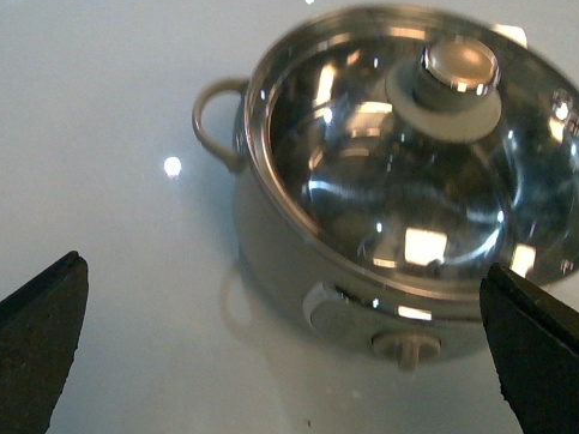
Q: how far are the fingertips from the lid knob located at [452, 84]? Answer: 0.209 m
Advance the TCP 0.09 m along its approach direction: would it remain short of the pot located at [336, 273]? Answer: yep
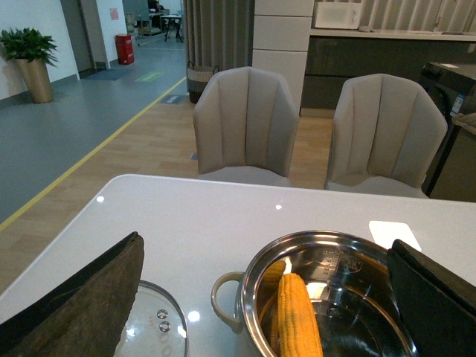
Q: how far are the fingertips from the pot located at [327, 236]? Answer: 0.339 m
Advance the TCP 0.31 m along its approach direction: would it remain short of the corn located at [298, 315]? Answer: nope
